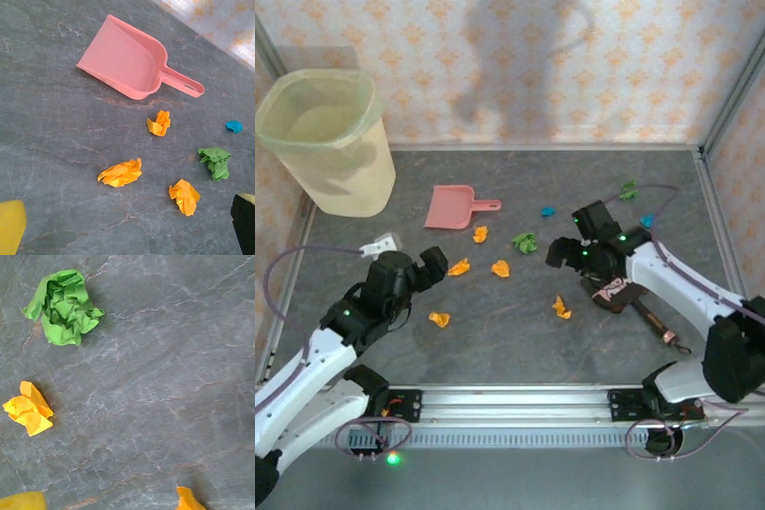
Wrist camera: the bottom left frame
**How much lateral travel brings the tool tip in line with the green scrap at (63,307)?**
Relative to the jaws, the side-to-side position of the green scrap at (63,307) is 3.1 in left.

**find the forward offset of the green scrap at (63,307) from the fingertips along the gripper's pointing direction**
Depth-wise, along the approach, the green scrap at (63,307) lies in front of the fingers by 5.5 in.

